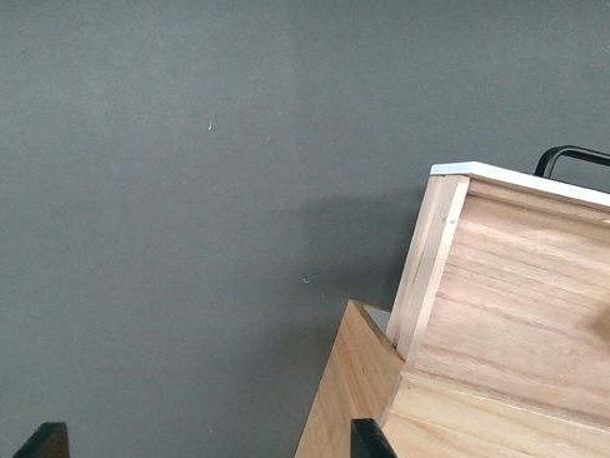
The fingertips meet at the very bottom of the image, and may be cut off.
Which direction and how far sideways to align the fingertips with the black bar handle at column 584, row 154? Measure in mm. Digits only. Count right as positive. +292
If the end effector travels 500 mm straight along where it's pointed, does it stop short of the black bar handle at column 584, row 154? No
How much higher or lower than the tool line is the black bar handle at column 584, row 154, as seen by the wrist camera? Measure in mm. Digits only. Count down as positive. -136
